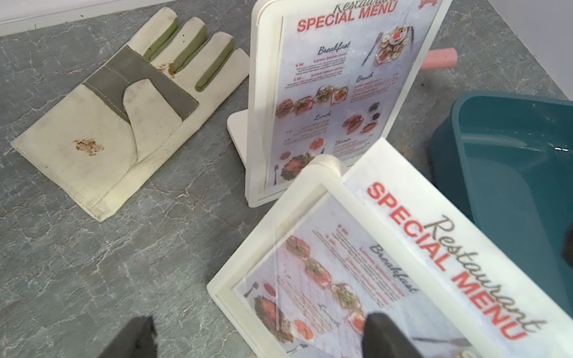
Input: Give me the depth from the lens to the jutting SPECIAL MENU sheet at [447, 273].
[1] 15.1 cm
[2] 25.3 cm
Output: 1
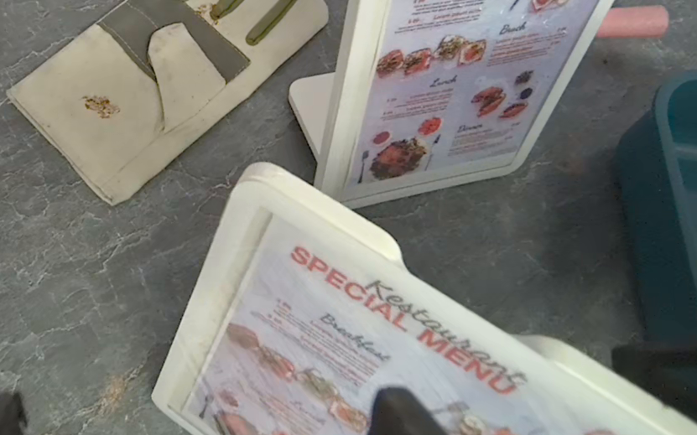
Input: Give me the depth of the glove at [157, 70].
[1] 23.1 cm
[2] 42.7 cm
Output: 2
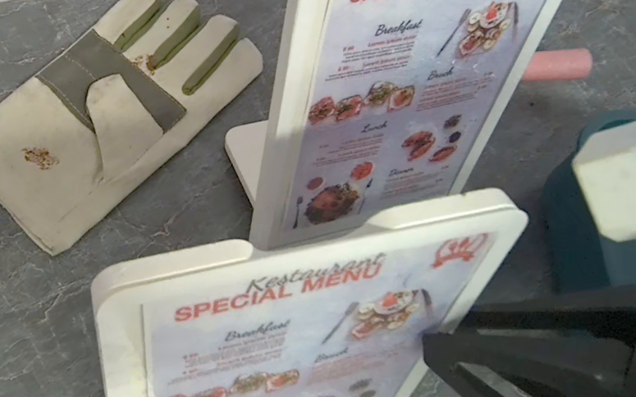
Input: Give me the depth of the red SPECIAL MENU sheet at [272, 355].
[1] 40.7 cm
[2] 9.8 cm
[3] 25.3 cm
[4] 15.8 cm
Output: 3
